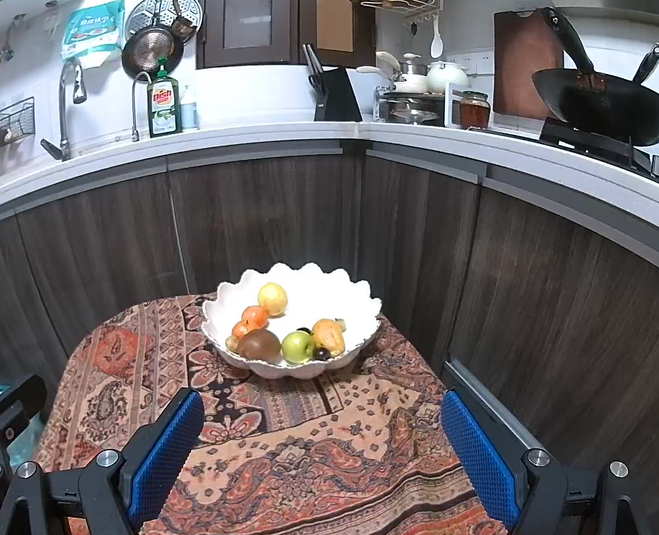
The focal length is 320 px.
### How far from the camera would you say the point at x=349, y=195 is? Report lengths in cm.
79.6 cm

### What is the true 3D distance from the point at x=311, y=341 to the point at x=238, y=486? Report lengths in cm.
23.3 cm

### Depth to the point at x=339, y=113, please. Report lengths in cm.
112.3 cm

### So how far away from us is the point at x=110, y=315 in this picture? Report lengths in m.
0.664 m

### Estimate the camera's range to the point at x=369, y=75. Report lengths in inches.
45.6 in

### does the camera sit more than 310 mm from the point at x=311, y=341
yes

